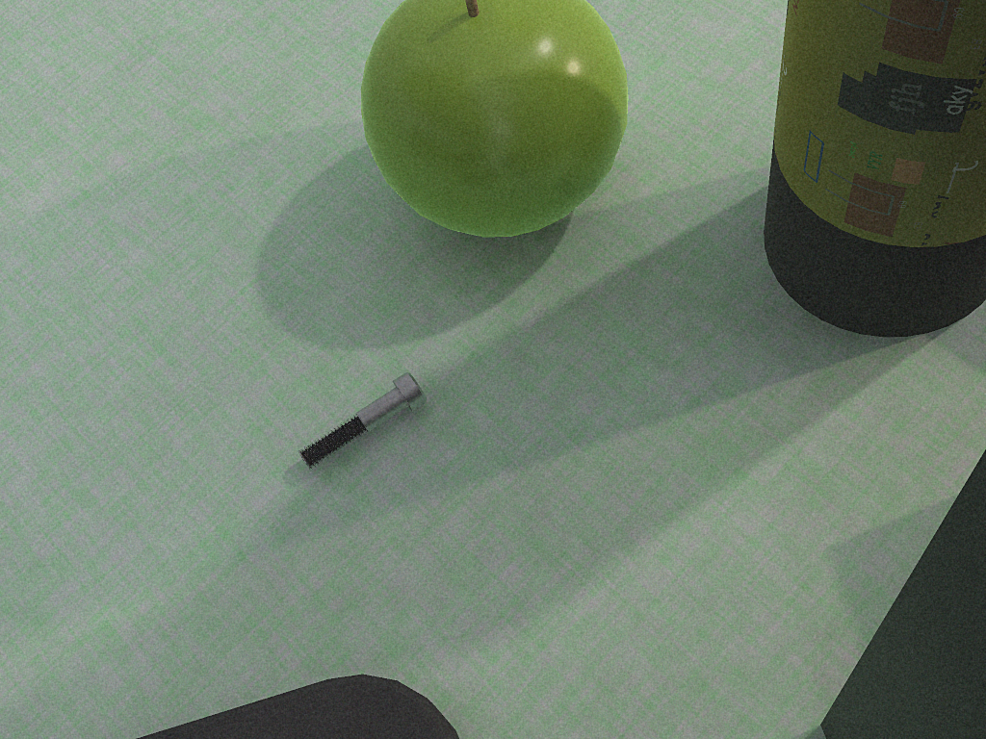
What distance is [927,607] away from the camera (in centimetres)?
13.6

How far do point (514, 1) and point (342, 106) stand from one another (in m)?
0.092

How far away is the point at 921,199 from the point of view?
22.2 centimetres

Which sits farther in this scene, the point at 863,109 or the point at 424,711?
the point at 424,711

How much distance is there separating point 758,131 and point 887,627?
0.182 metres

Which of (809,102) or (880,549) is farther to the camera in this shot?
(880,549)

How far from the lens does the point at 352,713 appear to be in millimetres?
239

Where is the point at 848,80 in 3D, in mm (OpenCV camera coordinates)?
(66, -54, 204)

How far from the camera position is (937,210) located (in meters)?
0.224

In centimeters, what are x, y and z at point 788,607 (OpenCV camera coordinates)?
(6.6, 5.3, 24.5)

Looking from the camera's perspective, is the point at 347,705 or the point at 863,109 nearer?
the point at 863,109

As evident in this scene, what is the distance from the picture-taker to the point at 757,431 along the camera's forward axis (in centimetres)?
26.5

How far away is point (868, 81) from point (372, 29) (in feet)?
0.620

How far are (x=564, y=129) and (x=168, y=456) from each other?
132 mm

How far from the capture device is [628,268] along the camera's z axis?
0.958 ft

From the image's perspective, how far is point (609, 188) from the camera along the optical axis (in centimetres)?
30.5

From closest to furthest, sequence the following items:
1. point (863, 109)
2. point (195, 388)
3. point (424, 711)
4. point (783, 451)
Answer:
point (863, 109)
point (424, 711)
point (783, 451)
point (195, 388)

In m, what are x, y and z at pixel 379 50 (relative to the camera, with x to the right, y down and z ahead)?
(-0.027, -0.077, 0.267)

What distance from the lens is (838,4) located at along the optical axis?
0.633ft

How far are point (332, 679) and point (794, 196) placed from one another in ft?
0.491

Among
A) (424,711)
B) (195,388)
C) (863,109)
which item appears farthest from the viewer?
(195,388)

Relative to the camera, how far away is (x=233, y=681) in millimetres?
257

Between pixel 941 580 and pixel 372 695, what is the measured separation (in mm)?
144
